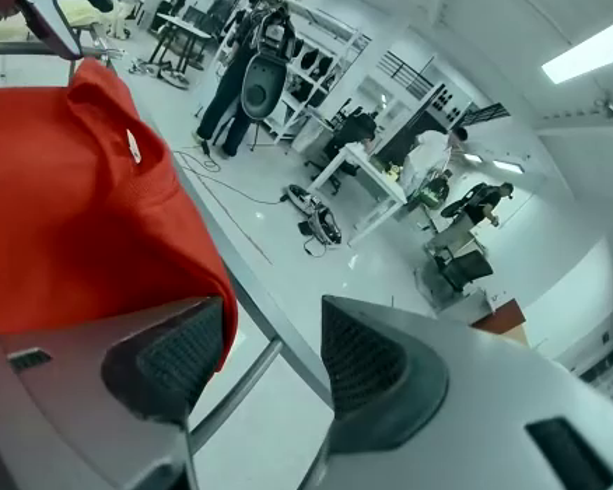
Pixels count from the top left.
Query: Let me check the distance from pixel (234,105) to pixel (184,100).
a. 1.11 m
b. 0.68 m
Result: a.
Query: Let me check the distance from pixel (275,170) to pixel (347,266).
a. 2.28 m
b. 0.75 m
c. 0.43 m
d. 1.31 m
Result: d.
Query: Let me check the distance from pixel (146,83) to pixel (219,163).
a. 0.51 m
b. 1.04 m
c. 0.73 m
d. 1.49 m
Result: d.
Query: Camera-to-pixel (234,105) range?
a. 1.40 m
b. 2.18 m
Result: a.
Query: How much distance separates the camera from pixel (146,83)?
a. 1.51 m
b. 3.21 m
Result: a.
